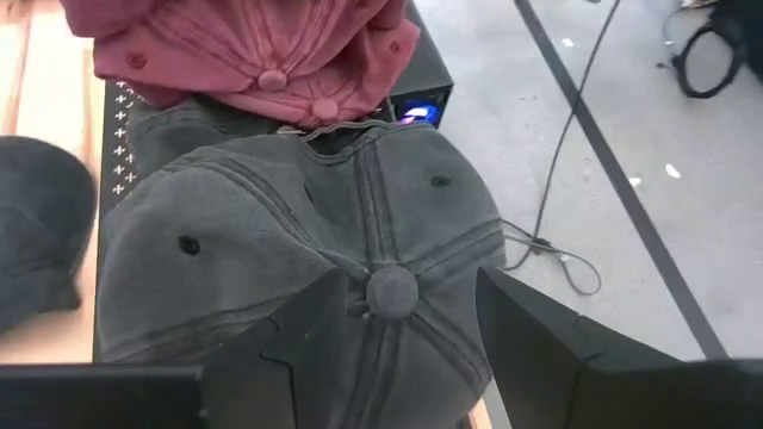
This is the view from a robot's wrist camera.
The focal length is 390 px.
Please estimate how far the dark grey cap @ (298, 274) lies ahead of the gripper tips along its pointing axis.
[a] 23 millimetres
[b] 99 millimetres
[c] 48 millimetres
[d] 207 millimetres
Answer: [a]
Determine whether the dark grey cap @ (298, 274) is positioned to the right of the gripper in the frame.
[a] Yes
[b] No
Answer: [b]
